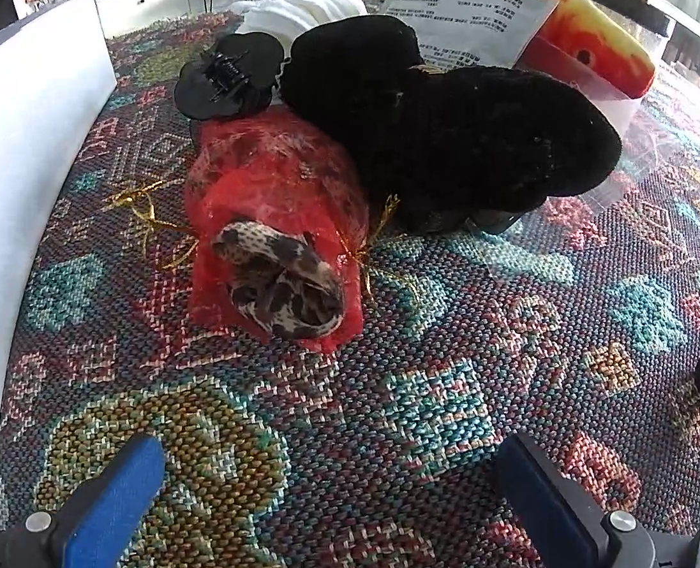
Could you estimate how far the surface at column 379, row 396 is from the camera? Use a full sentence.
The distance from the camera to the surface at column 379, row 396 is 124 millimeters.
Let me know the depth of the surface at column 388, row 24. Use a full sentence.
The scene depth at the surface at column 388, row 24 is 127 millimeters.
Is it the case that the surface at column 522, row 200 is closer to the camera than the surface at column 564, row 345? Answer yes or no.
yes
